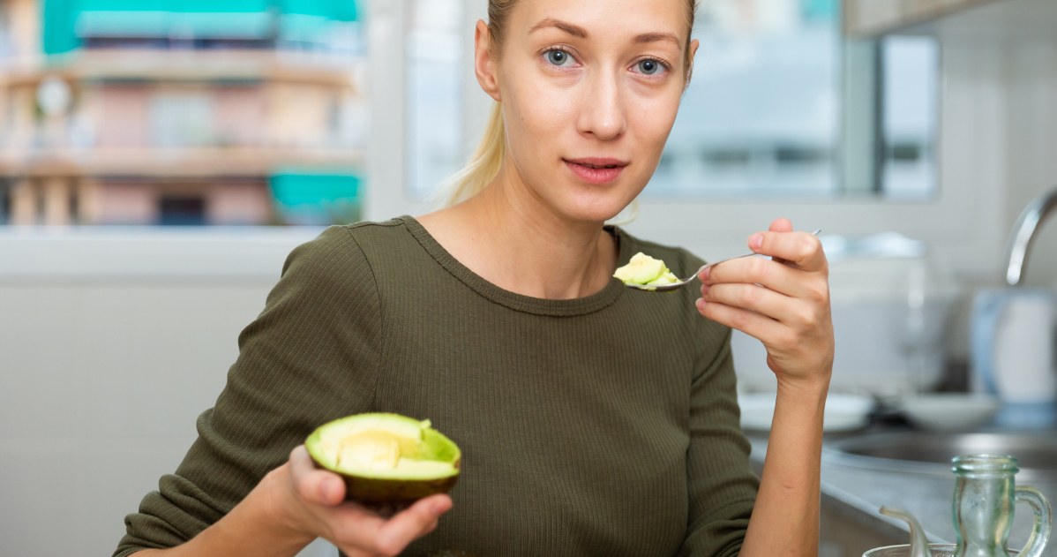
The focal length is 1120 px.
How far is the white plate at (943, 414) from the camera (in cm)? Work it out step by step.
Endpoints: (901, 410), (995, 410)
Real size ≈ 16.1 cm
Apparent size = 995 - 901 = 94 px
Distance from the camera = focal length * real size / apparent size = 1120 * 16.1 / 94 = 191.8 cm
